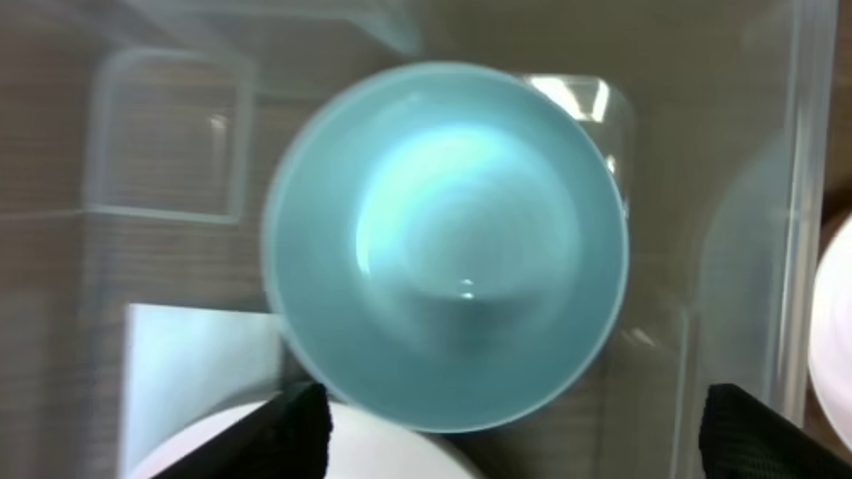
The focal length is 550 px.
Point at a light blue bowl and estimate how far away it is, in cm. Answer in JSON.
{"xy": [445, 239], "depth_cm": 21.8}
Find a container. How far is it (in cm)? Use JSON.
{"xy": [172, 26], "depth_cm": 24.5}
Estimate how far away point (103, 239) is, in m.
0.256
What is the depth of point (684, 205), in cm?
24.1
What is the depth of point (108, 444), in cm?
25.4
